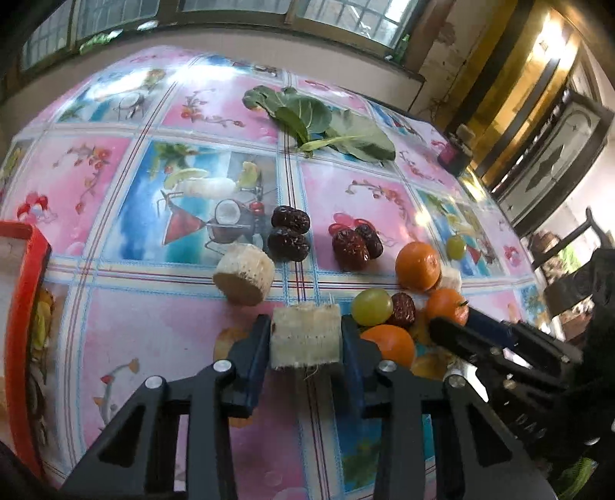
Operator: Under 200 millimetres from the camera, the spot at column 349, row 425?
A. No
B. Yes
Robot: B.
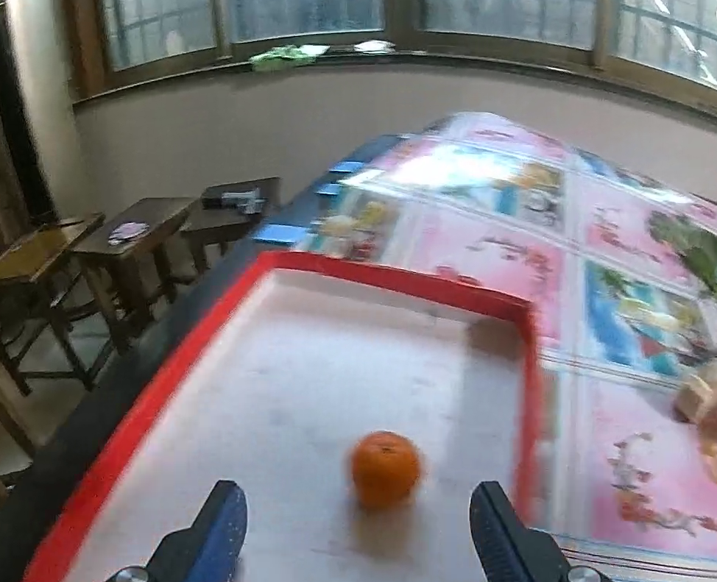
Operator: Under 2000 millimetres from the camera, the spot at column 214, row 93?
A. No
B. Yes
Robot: B.
